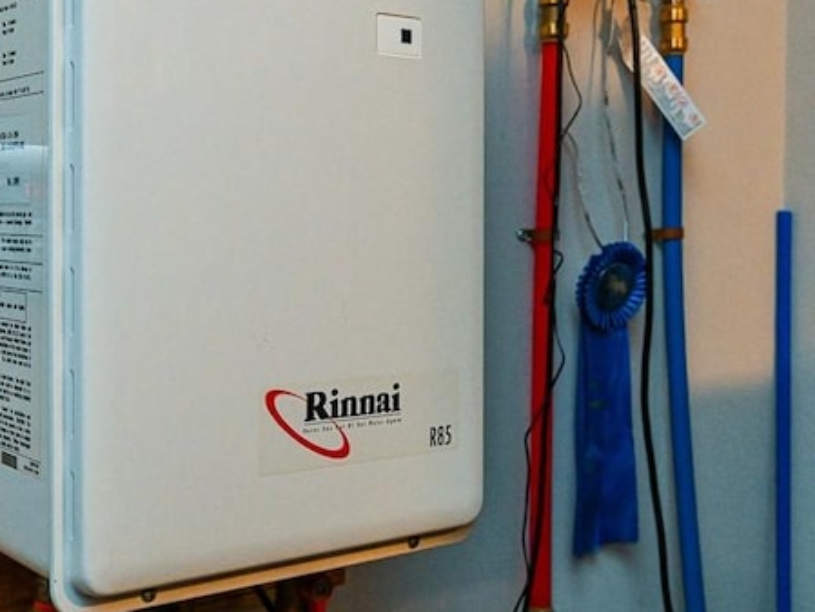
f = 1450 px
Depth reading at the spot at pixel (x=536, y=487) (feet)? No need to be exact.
4 ft
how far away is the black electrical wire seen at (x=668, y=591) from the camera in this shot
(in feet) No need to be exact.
5 ft
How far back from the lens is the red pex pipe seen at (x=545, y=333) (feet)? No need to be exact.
4 ft
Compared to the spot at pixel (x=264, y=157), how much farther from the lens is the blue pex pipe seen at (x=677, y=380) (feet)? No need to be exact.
2 ft
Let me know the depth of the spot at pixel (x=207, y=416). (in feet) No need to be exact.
3 ft
